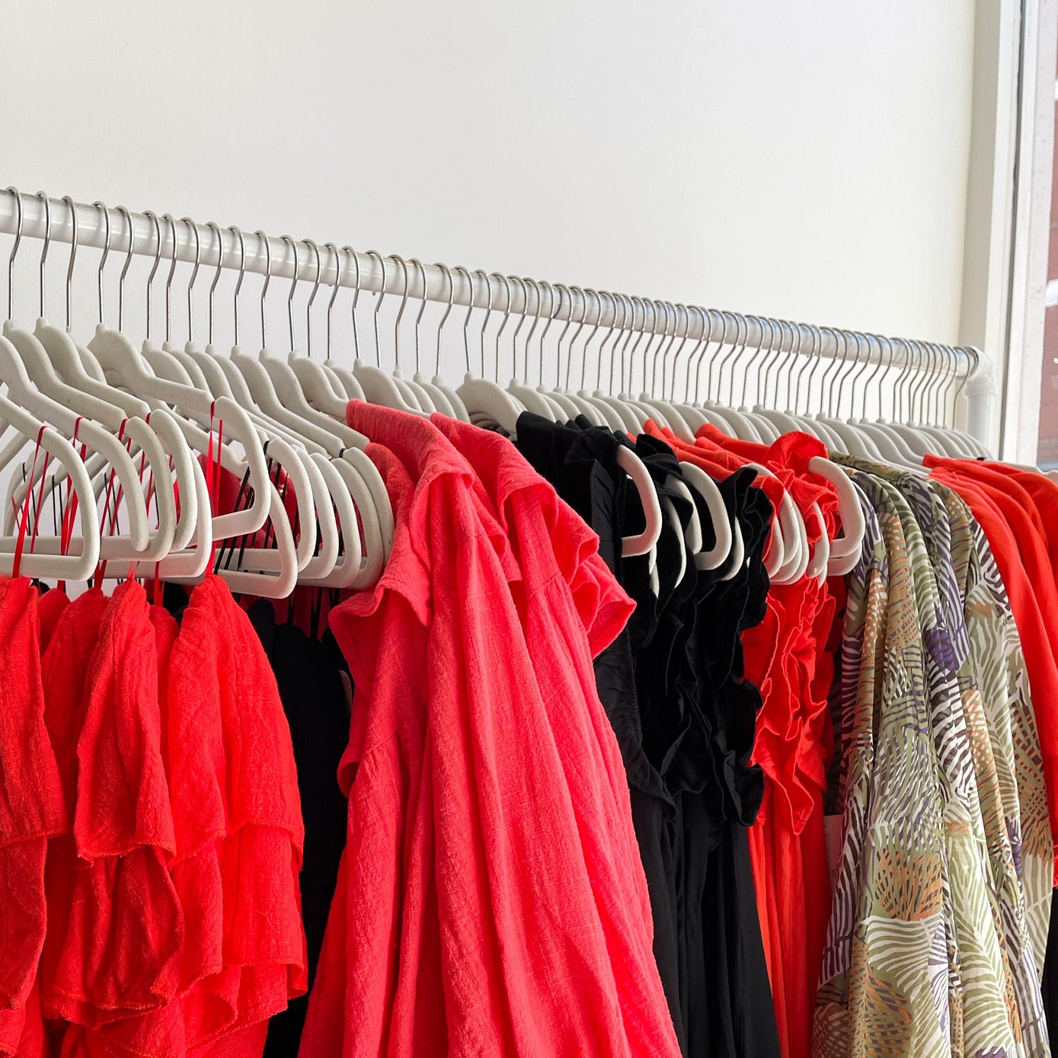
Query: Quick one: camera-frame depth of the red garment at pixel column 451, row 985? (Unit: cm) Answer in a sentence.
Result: The red garment at pixel column 451, row 985 has a depth from the camera of 101.8 cm.
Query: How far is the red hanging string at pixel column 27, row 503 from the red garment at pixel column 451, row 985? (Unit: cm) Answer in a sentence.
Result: The real-world distance between the red hanging string at pixel column 27, row 503 and the red garment at pixel column 451, row 985 is approximately 35.9 cm.
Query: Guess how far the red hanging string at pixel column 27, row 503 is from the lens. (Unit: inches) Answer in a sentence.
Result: From where the picture was taken, the red hanging string at pixel column 27, row 503 is about 40.5 in away.
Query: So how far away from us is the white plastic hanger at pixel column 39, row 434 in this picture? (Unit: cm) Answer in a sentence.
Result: Looking through the camera, the white plastic hanger at pixel column 39, row 434 is about 100.4 cm away.
